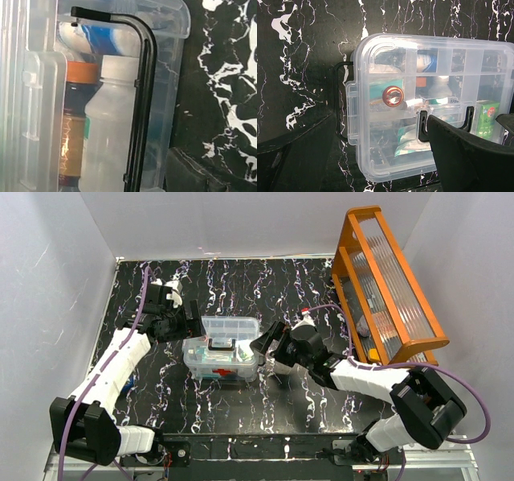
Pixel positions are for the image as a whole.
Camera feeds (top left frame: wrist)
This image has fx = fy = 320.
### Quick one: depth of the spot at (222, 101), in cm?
around 20.3 centimetres

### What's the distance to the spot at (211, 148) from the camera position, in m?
around 0.208 metres

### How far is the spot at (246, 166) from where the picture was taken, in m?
around 0.193 metres

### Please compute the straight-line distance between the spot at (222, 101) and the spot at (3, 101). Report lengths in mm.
around 131 millimetres

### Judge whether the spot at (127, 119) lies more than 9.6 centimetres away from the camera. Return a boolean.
true

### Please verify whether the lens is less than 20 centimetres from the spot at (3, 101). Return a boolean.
true

